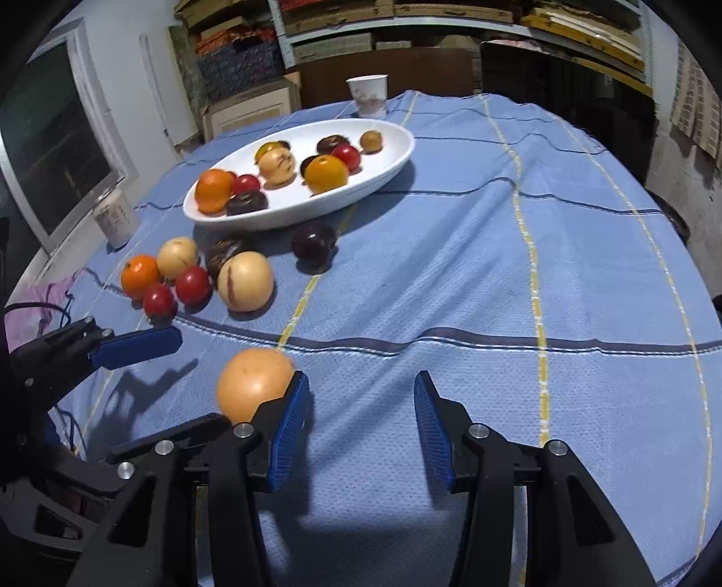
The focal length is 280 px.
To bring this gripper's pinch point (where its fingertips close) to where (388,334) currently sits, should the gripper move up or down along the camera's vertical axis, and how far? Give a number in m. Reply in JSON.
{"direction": "up", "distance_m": 0.023}

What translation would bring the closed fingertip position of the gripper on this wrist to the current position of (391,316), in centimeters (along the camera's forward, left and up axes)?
(2.4, -1.5, 3.2)

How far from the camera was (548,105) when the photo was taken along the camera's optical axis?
75.8cm

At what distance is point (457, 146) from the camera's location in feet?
0.985

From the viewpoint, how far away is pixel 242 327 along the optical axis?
170 millimetres

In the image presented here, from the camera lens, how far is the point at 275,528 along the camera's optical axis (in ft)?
0.301

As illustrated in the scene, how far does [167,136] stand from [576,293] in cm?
177.5

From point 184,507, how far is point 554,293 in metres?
0.207

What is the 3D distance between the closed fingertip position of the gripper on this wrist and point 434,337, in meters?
0.041

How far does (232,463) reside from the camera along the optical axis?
0.201 feet

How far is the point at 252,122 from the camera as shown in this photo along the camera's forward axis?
45.29 inches

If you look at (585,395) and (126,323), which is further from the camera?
(126,323)

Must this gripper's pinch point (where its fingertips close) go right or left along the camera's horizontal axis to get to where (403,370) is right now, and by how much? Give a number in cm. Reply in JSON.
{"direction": "right", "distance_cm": 1.8}

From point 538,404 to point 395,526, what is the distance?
0.286 feet

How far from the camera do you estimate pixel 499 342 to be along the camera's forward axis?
0.135 m

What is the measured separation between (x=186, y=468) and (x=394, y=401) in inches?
3.64

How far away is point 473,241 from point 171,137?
1.700 meters

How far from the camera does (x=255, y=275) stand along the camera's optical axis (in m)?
0.160

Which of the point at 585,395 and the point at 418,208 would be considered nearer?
the point at 585,395

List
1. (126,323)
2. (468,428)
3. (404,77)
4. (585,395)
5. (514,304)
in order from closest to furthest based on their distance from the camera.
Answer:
(468,428), (585,395), (514,304), (126,323), (404,77)

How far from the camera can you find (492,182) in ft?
0.688

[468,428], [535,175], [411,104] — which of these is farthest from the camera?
[411,104]

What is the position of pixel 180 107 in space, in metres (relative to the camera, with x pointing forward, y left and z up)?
(1.011, 1.046, 1.149)

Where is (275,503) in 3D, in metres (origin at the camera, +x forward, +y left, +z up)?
(0.100, 0.040, -0.090)

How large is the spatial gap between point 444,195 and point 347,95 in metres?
1.236

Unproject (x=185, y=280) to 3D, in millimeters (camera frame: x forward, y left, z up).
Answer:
(176, 132, 20)
